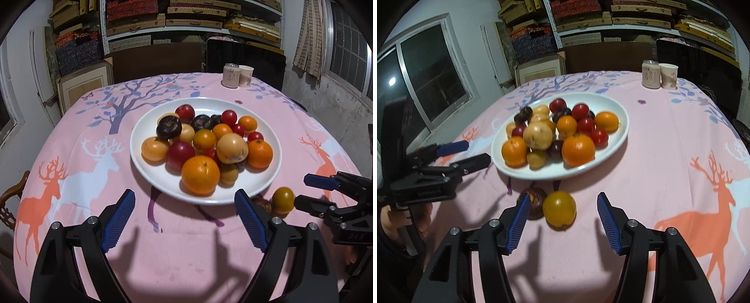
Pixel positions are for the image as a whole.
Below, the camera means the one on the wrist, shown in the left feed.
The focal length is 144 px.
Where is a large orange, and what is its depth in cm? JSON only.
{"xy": [200, 174], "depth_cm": 15.7}
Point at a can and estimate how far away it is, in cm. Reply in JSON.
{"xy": [230, 76], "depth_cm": 45.3}
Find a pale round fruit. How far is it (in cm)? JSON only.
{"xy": [231, 148], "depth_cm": 16.1}
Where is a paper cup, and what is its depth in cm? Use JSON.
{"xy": [246, 76], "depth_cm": 46.5}
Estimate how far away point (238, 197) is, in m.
0.10
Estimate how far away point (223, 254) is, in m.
0.13
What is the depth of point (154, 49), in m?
1.01
